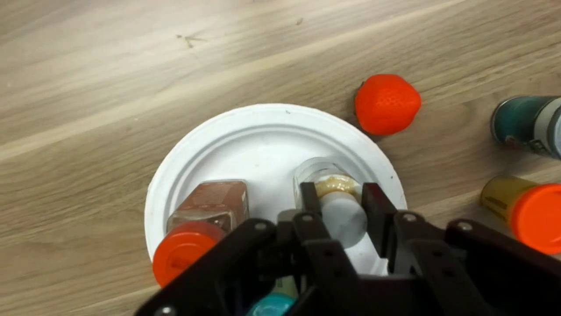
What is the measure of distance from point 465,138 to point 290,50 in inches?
6.36

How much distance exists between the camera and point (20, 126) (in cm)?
27.3

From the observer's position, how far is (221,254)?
103 millimetres

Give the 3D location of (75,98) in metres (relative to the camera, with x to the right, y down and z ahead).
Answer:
(-0.171, -0.051, 0.267)

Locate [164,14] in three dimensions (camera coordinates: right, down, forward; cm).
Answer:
(-9.2, -11.4, 25.3)

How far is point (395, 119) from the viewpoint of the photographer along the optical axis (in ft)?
0.74

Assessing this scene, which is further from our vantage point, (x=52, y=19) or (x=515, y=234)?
(x=52, y=19)

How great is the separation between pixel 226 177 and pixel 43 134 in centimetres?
16.0

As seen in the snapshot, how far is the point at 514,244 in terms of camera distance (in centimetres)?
10.9

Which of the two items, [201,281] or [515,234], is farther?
[515,234]

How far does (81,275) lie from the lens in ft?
0.99

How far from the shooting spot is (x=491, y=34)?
0.822 ft

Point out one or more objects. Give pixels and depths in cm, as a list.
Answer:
- toy [388,105]: 22.2 cm
- plate [265,147]: 26.9 cm

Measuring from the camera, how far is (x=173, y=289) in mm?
88

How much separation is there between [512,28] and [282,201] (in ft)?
0.75

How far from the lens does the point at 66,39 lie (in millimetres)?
258

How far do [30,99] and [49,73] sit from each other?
0.094 ft
